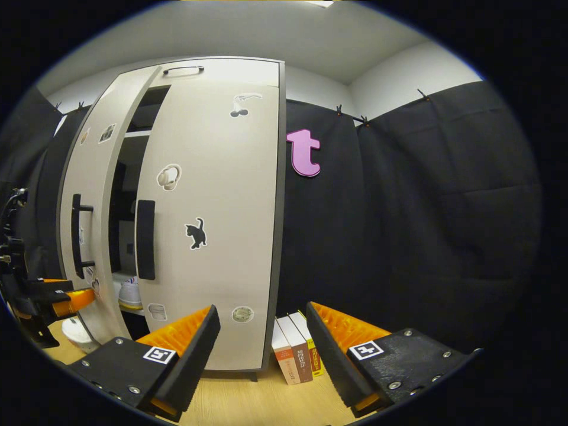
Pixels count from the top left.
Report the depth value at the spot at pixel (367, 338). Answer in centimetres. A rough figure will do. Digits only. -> 8
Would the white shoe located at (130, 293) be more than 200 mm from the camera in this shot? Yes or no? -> yes
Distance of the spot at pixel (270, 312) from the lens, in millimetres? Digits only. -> 305
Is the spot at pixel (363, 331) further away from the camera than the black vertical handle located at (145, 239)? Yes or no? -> no
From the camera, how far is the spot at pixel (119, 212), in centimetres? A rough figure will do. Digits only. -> 45
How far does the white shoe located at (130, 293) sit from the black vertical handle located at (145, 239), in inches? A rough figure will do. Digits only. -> 7
